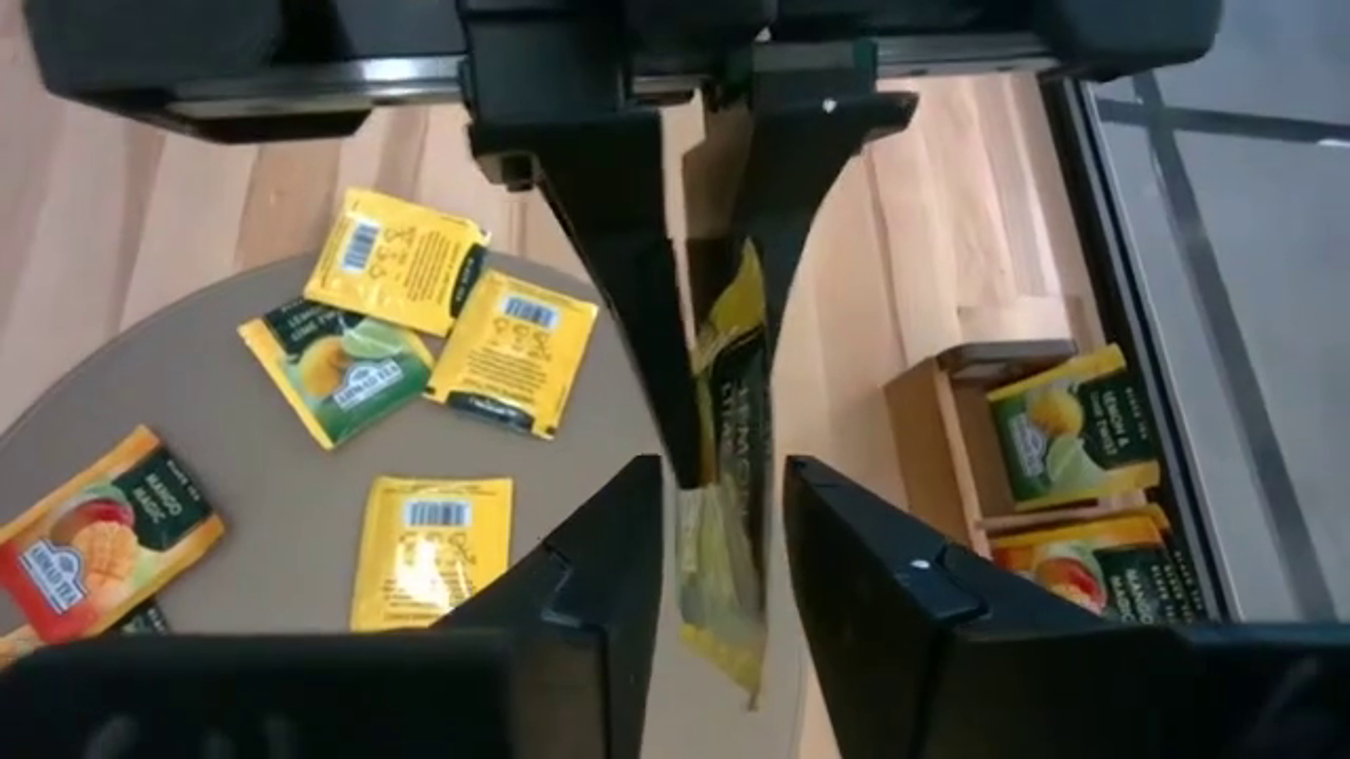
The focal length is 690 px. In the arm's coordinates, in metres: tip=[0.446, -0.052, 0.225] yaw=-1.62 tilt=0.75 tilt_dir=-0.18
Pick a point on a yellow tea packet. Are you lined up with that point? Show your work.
Yellow tea packet: at (437, 519)
Going straight down, the gripper lands at: (715, 513)
Gap right in the picture ≈ -0.091 m
Gap up in the picture ≈ 0.032 m
Picture right, in the arm's axes = (cos(yaw), sin(yaw)) = (cos(-1.62), sin(-1.62)) = (-0.049, -0.999)
Picture up, in the arm's axes = (-sin(yaw), cos(yaw)) = (0.999, -0.049)
Move = gap right × picture right + gap up × picture up = -0.091 × (-0.049, -0.999) + 0.032 × (0.999, -0.049) = (0.036, 0.089) m
New position = tip + move = (0.446, -0.052) + (0.036, 0.089) = (0.482, 0.037) m
Length of the move = √(0.036² + 0.089²) = 0.096 m
Lined up (within 0.02 m)? 0.096 ≥ 0.02, so no
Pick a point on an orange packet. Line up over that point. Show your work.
Orange packet: at (123, 526)
Going straight down, the gripper lands at: (715, 513)
Gap right in the picture ≈ -0.218 m
Gap up in the picture ≈ 0.023 m
Picture right, in the arm's axes = (cos(yaw), sin(yaw)) = (cos(-1.62), sin(-1.62)) = (-0.049, -0.999)
Picture up, in the arm's axes = (-sin(yaw), cos(yaw)) = (0.999, -0.049)
Move = gap right × picture right + gap up × picture up = -0.218 × (-0.049, -0.999) + 0.023 × (0.999, -0.049) = (0.034, 0.217) m
New position = tip + move = (0.446, -0.052) + (0.034, 0.217) = (0.480, 0.165) m
Length of the move = √(0.034² + 0.217²) = 0.220 m
Lined up before moving (within 0.02 m)? 0.220 ≥ 0.02, so no
